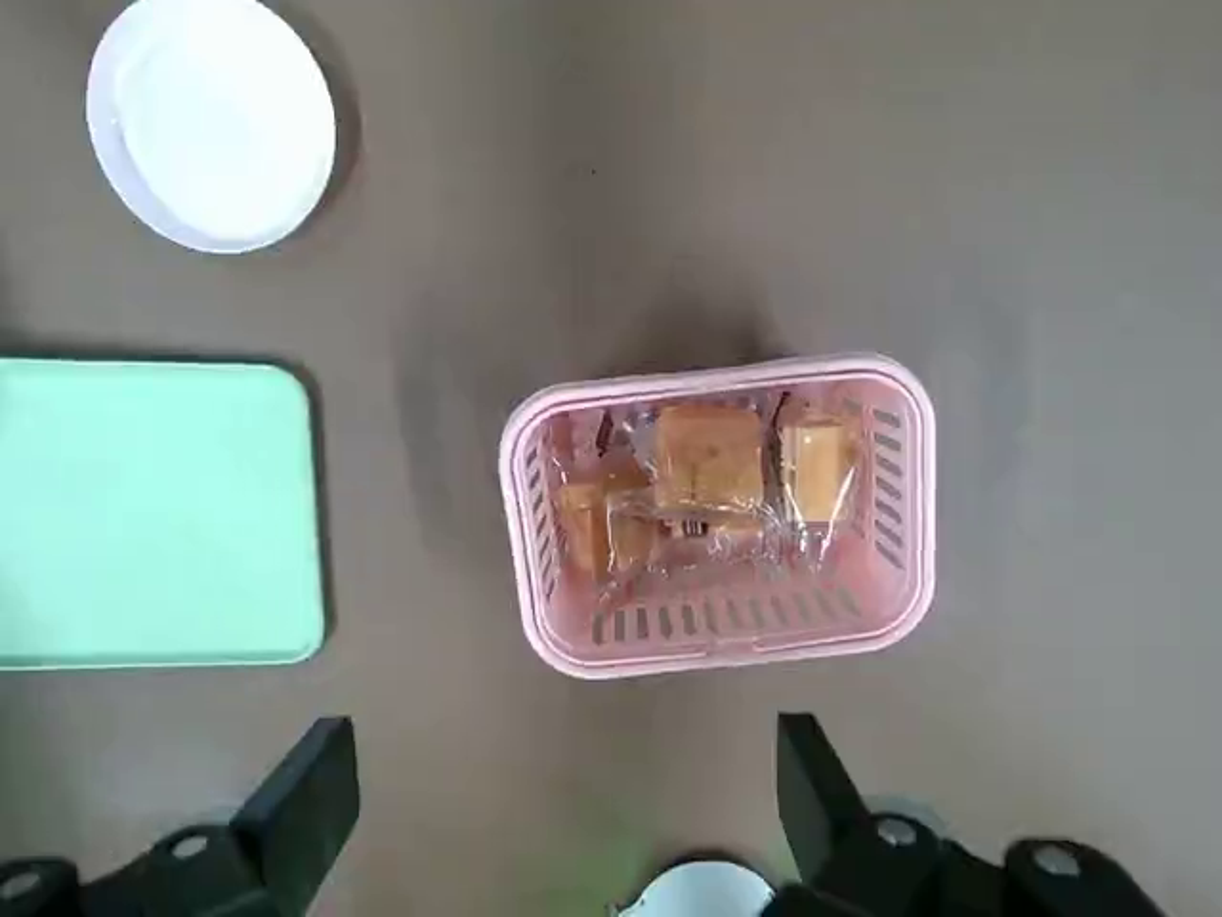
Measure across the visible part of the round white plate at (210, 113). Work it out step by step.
True span: about 18.5 cm
Endpoints: (88, 127), (335, 127)
Apparent span = 335 - 88 = 247 px
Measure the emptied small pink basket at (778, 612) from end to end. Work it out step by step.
True span: about 27.3 cm
Endpoints: (511, 541), (934, 493)
Apparent span = sqrt((934 - 511)^2 + (541 - 493)^2) = 426 px
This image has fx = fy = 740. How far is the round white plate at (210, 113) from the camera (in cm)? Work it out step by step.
Depth = focal length * true span / apparent span = 740 * 18.5 / 247 = 55.4 cm
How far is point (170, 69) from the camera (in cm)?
54.9
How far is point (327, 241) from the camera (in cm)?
58.1
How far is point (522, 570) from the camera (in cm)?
48.5
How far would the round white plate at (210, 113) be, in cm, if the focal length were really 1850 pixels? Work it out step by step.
Depth = focal length * true span / apparent span = 1850 * 18.5 / 247 = 138.6 cm
